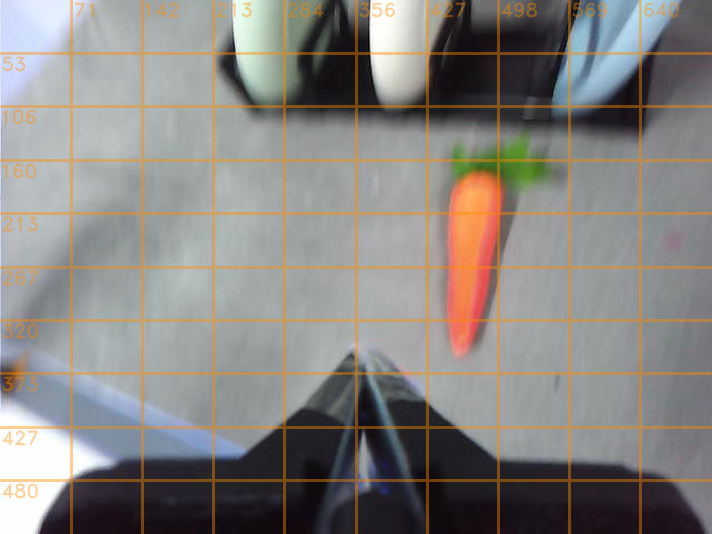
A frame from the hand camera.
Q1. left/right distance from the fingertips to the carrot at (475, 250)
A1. 8.5 cm right

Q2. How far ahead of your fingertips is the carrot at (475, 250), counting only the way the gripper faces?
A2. approx. 24.3 cm

